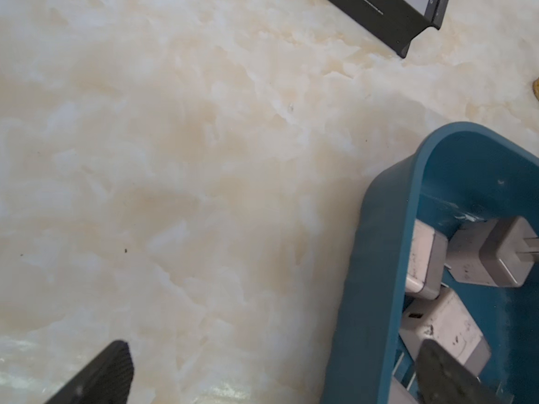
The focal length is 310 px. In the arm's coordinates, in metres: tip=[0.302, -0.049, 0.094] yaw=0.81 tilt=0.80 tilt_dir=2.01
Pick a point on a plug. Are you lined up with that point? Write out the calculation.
Plug: pixel (494, 250)
Spot straight below the gripper: (223, 321)
Offset right in the picture ~ 0.156 m
Offset up in the picture ~ 0.035 m
Picture right, in the arm's axes = (cos(yaw), sin(yaw)) = (cos(0.81), sin(0.81)) = (0.689, 0.724)
Picture up, in the arm's axes = (-sin(yaw), cos(yaw)) = (-0.724, 0.689)
Move = offset right * picture right + offset up * picture up = 0.156 * (0.689, 0.724) + 0.035 * (-0.724, 0.689) = (0.082, 0.137) m
Goal = tip + move = (0.302, -0.049) + (0.082, 0.137) = (0.384, 0.088) m
Length of the move = sqrt(0.082**2 + 0.137**2) = 0.160 m
Lined up (within 0.02 m)? 0.160 >= 0.02, so no
